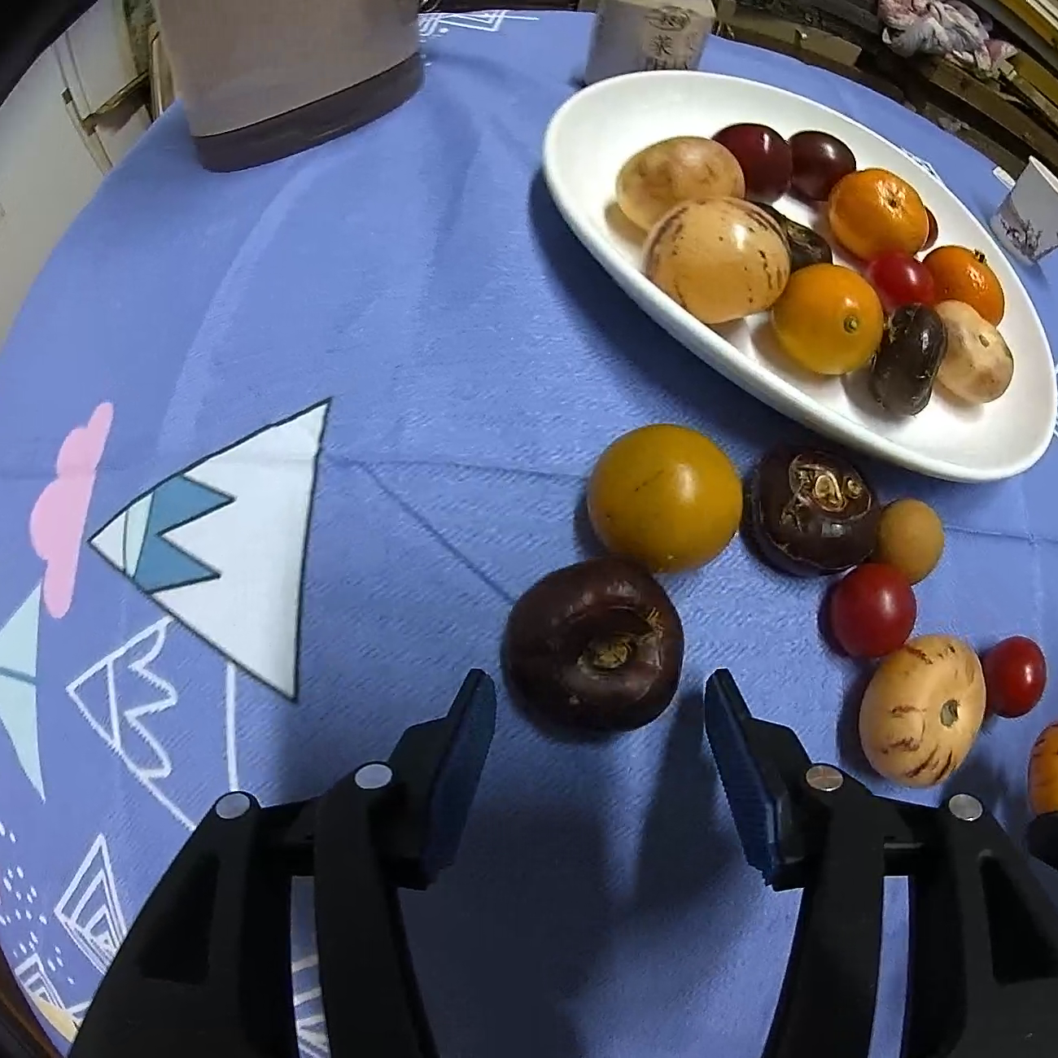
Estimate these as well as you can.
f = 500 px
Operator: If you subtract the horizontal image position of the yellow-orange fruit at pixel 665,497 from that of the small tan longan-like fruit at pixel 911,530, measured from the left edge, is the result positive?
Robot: yes
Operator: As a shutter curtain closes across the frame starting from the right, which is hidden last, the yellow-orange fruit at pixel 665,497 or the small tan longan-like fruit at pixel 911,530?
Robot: the yellow-orange fruit
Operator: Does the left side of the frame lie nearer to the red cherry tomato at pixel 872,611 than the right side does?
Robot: no
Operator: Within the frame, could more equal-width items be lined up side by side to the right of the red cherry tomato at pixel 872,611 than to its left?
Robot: no
